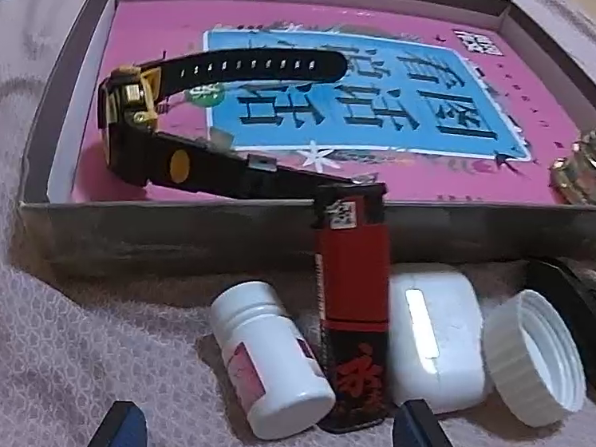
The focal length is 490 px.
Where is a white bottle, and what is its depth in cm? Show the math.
Location: (274, 359)
Opposite edges: (230, 287), (302, 431)
Apparent span = √((302 - 230)² + (431 - 287)²) = 161 px
Real span ≈ 5.2 cm
Depth = focal length × real span / apparent span = 490 × 5.2 / 161 = 15.8 cm
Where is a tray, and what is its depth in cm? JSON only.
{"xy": [252, 232], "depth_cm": 16.1}
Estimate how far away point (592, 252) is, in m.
0.203
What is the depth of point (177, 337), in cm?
16.4
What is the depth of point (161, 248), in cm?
16.2
